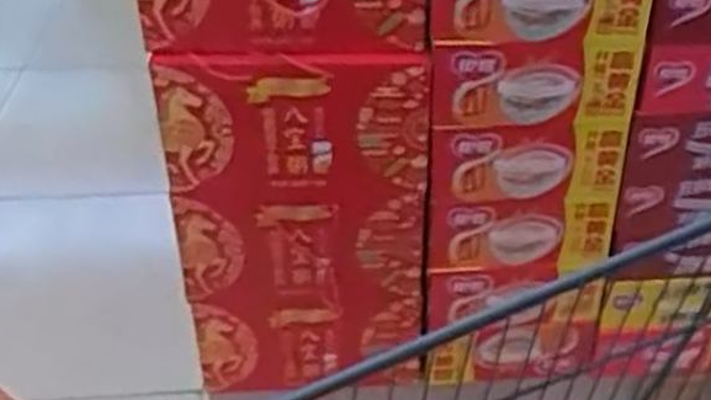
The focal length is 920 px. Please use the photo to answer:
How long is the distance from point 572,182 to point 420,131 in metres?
0.239

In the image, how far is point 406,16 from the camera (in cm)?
114.3

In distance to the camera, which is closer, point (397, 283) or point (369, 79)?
point (369, 79)

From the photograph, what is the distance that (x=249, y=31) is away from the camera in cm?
114.2

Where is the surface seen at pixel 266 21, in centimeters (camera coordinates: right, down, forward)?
(-10.5, -21.7, 113.8)

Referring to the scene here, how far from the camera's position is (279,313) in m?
1.414

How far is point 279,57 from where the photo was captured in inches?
45.62

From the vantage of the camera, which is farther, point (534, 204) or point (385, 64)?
point (534, 204)

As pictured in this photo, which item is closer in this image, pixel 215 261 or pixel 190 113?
pixel 190 113

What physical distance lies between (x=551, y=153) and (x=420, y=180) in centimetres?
18.6

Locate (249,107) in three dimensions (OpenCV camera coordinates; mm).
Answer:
(-131, -117, 1193)

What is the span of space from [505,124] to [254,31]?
1.139 feet

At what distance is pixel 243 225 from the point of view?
4.287 feet

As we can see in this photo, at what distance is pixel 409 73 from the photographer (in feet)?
3.851

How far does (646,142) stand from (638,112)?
0.051 metres

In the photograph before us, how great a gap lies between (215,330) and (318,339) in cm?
15.4

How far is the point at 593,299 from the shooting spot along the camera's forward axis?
1418 millimetres

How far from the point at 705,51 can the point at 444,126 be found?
1.192 ft

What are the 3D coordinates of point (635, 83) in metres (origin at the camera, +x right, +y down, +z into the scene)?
(0.375, -0.158, 1.194)

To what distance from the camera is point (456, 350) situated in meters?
1.498

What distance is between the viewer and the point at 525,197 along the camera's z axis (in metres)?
1.300
